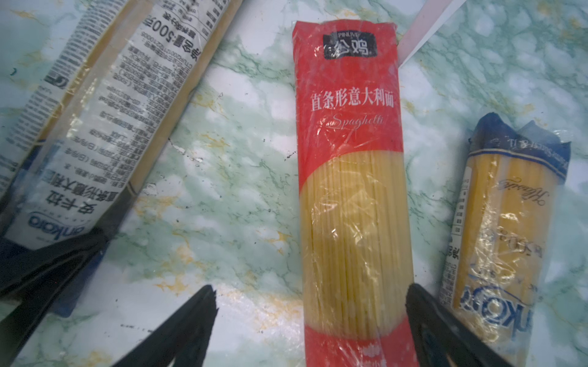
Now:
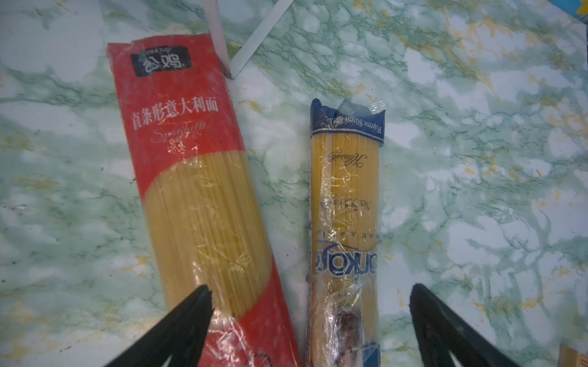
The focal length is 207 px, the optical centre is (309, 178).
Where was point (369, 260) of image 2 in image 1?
[530, 317]
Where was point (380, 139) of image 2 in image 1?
[563, 177]
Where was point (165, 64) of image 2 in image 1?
[355, 50]
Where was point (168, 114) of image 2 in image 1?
[350, 101]
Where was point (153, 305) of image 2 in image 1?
[285, 284]
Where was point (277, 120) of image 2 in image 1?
[431, 126]
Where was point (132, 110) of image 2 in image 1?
[314, 91]
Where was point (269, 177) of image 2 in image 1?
[410, 186]
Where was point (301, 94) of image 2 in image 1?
[460, 103]
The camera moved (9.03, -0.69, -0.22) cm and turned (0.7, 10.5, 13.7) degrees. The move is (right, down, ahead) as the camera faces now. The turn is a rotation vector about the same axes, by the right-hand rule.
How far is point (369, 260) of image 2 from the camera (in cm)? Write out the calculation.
Match in image 1: (530, 317)
Lens distortion: small, but non-square pixels can throw off triangulation
Estimated depth ~ 16.9 cm
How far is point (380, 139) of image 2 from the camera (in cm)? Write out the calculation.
Match in image 1: (563, 177)
Lens distortion: small
Without the rotation = (563, 177) rotated by (-0.7, -10.5, -13.7) degrees = (479, 134)
Parallax in x = 479 - 380 = 99 px
Pixels from centre = 479 - 309 = 170 px
Depth = (focal length * move right - pixels from centre * move ahead) / parallax = (207 * 9.03 - 170 * (-0.22)) / 99 = (1869.21 - (-37.4)) / 99 = 1906.61 / 99 = 19.3 cm
